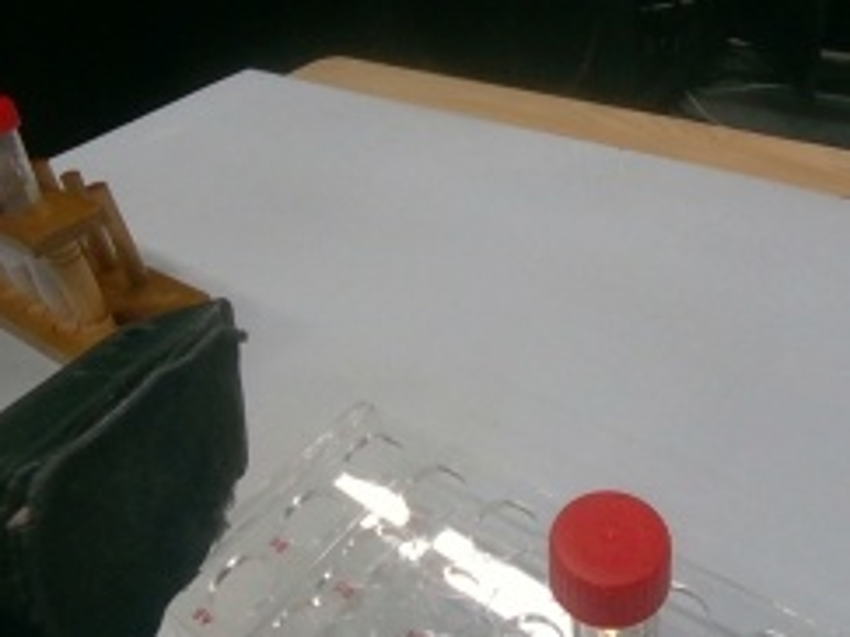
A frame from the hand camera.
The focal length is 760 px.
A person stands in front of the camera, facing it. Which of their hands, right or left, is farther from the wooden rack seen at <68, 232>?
left
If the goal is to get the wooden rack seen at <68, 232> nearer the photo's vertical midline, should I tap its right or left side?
left
